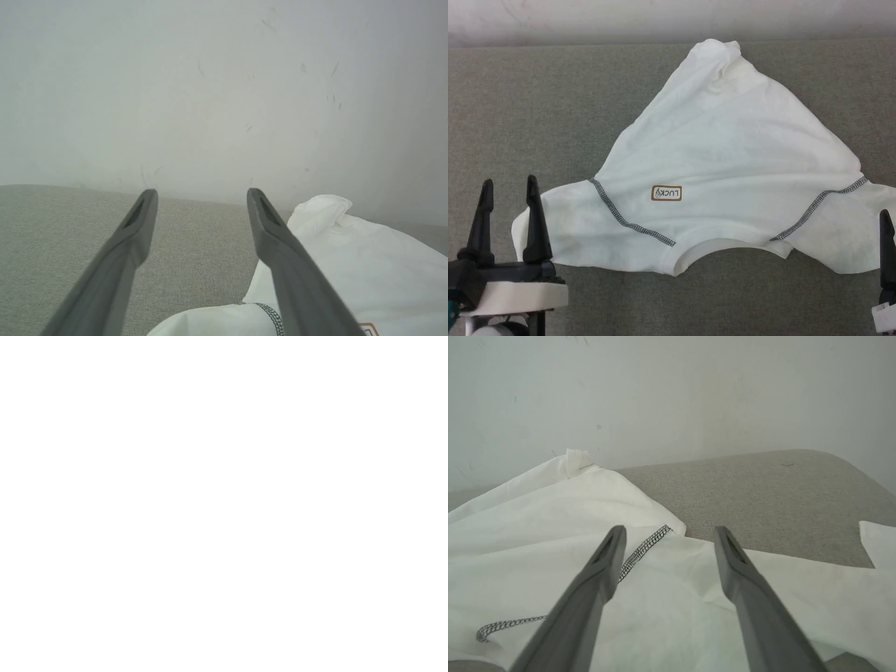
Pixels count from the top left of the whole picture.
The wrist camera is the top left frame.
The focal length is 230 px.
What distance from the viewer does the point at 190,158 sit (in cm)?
53.6

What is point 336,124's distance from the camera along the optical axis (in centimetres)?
50.8

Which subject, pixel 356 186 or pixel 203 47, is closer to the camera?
pixel 203 47

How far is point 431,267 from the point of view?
308 mm

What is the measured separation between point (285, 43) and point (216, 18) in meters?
0.139

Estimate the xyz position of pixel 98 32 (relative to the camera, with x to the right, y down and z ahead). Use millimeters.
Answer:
(-242, -261, 420)

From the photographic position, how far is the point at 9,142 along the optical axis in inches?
19.89

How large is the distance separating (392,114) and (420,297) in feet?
1.239

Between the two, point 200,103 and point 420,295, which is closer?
point 420,295

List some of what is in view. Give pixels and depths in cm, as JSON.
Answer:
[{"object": "garment", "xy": [371, 265], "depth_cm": 30.3}]

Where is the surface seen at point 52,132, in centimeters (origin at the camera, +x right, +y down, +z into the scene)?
(-39.1, -8.2, 49.9)

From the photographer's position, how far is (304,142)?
525 millimetres

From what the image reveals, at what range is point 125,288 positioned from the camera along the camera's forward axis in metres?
0.069

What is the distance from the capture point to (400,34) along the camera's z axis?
43.7cm

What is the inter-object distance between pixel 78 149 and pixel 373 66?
659 mm

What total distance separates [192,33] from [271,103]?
0.207 metres

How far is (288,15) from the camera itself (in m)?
0.419

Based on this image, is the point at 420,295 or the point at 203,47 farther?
the point at 203,47
